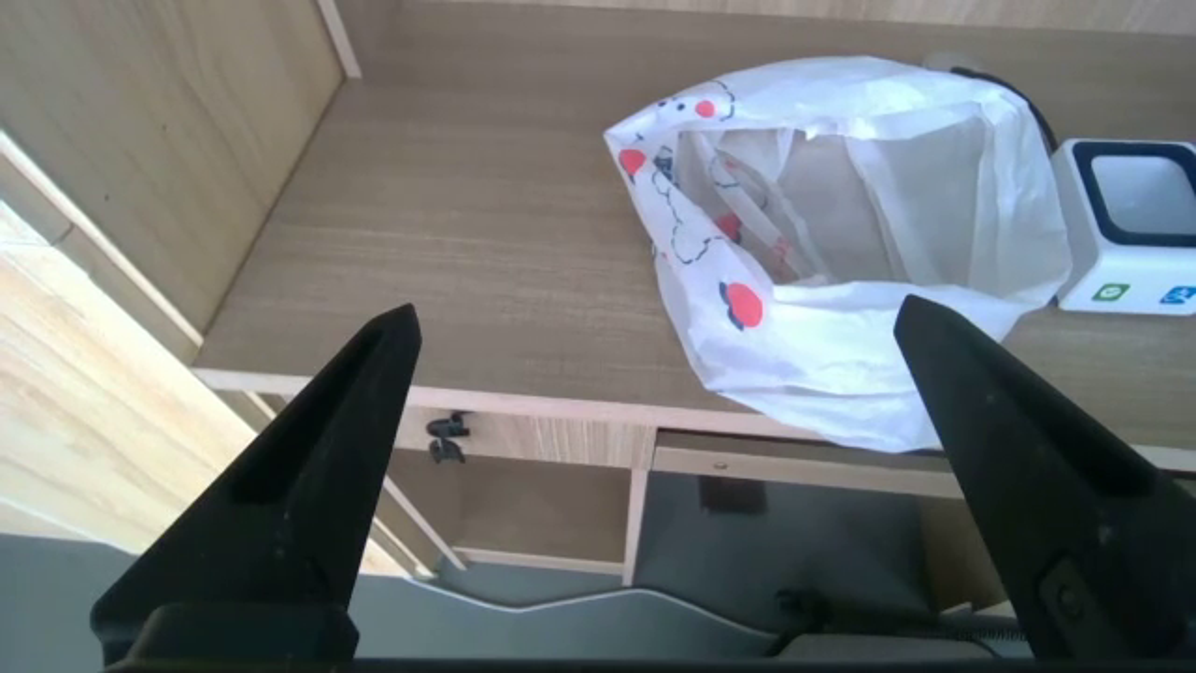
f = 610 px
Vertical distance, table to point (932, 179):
0.024 metres
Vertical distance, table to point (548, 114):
0.000 metres
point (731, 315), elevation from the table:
0.074 metres
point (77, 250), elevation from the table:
0.096 metres
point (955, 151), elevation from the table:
0.042 metres
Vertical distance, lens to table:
0.345 metres
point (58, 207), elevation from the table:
0.118 metres
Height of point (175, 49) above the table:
0.128 metres
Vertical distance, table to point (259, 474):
0.264 metres
